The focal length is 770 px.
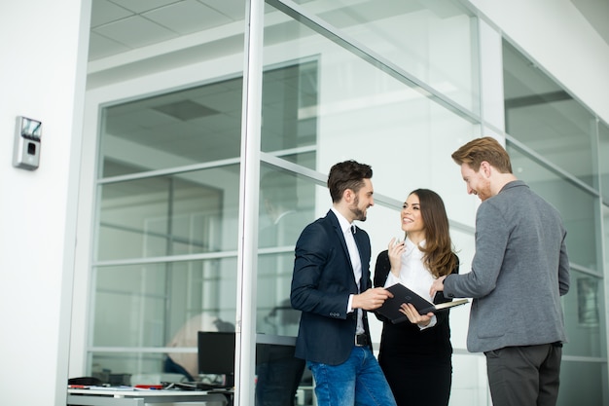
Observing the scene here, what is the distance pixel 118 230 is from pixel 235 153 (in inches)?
93.3

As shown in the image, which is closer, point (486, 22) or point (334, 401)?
point (334, 401)

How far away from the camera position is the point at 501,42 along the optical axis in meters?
6.44

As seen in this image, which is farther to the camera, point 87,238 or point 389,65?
point 87,238

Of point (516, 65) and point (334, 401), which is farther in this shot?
point (516, 65)

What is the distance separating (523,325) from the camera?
9.98ft

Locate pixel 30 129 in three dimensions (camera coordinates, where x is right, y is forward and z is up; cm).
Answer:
(-101, 284, 27)

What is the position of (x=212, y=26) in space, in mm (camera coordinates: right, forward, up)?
(-797, 6672, 1527)

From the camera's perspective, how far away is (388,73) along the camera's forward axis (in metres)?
5.07

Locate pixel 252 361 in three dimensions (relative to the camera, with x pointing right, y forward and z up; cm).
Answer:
(-24, 350, -72)

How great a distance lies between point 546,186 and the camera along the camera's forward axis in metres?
7.09

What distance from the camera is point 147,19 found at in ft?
21.2

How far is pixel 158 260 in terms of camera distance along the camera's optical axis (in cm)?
762

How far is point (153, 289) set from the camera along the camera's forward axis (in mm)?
8922

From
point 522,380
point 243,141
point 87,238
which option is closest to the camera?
point 522,380

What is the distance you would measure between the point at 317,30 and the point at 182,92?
3.37m

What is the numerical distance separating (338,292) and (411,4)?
2779 millimetres

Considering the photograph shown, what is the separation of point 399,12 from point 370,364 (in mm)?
2759

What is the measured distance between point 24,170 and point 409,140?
293cm

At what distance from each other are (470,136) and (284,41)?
93.7 inches

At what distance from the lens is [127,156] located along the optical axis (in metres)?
8.80

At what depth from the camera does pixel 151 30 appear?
670 centimetres

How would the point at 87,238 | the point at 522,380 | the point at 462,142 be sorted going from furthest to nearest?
the point at 87,238, the point at 462,142, the point at 522,380
